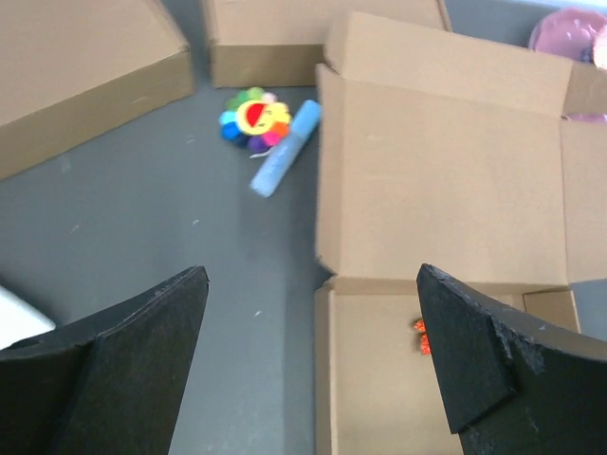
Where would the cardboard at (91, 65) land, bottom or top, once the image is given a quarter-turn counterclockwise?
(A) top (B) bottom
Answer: (B) bottom
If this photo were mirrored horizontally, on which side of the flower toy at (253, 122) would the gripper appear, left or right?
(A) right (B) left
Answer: (B) left
